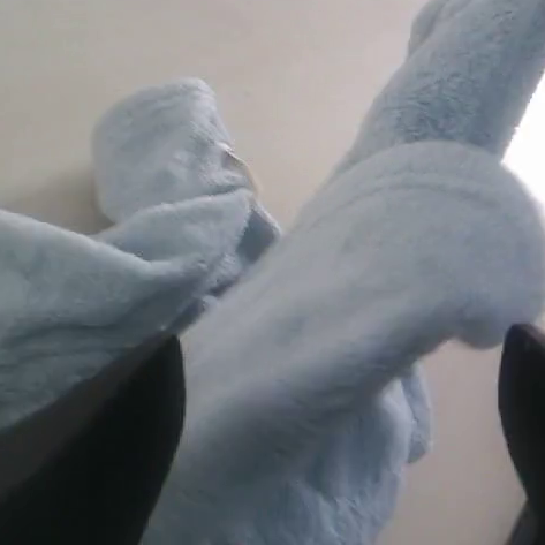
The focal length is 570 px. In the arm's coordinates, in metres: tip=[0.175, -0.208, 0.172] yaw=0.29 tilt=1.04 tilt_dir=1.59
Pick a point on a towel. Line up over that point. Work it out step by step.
Towel: pixel (67, 300)
Going straight down, the gripper lands at: (169, 534)
Error right in the picture ≈ -0.067 m
Error up in the picture ≈ 0.074 m
Picture right, in the arm's axes = (cos(yaw), sin(yaw)) = (cos(0.29), sin(0.29)) = (0.958, 0.286)
Picture up, in the arm's axes = (-sin(yaw), cos(yaw)) = (-0.286, 0.958)
Move = error right × picture right + error up × picture up = -0.067 × (0.958, 0.286) + 0.074 × (-0.286, 0.958) = (-0.085, 0.052) m
New position = tip + move = (0.175, -0.208) + (-0.085, 0.052) = (0.090, -0.156) m
Distance to move = √((-0.085)² + 0.052²) = 0.100 m
Lined up already (within 0.02 m)? 0.100 ≥ 0.02, so no
